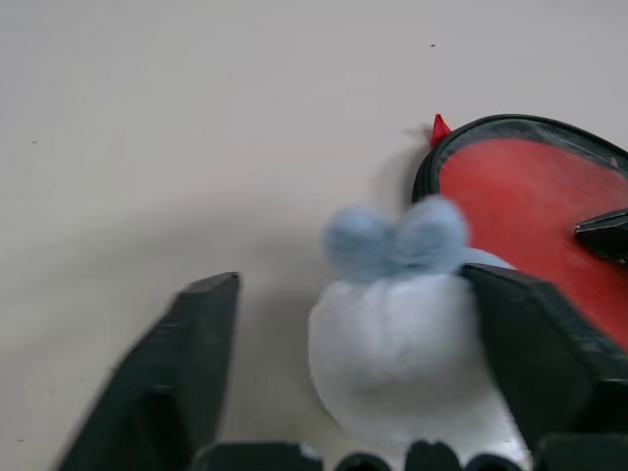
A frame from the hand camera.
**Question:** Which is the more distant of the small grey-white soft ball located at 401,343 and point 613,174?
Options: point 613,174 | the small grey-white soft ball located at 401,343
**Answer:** point 613,174

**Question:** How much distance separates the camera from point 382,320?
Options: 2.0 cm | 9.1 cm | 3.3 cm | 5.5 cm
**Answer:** 9.1 cm

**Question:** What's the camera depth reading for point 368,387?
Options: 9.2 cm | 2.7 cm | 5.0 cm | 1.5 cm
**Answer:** 9.2 cm

